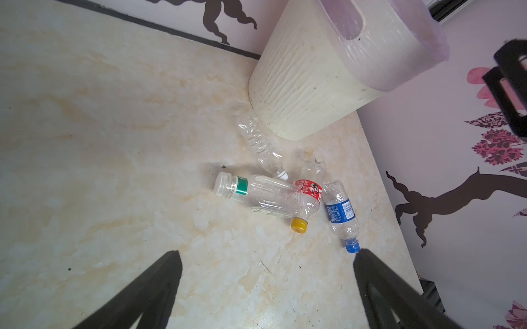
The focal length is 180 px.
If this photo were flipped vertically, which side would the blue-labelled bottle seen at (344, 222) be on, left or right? right
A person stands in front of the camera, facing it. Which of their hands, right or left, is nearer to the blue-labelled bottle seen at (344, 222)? left
